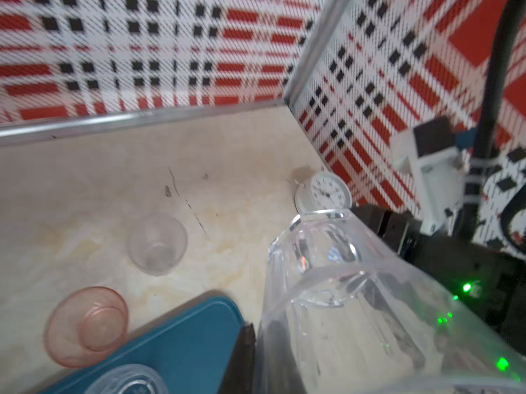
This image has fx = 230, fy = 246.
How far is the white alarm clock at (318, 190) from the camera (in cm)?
50.8
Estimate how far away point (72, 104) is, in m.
0.444
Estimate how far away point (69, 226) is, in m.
0.347
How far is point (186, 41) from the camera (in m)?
0.447
